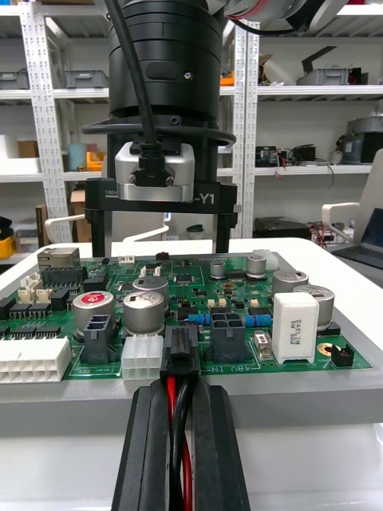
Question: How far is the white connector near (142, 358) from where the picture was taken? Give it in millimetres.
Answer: about 111 mm

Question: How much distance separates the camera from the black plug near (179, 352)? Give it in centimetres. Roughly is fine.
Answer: about 11 cm

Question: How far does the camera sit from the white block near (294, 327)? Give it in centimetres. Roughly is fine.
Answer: about 12 cm

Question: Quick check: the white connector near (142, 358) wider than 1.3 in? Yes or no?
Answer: no

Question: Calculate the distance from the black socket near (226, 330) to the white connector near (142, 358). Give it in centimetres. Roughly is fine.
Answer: about 3 cm

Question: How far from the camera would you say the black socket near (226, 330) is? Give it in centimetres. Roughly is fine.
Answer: about 12 cm

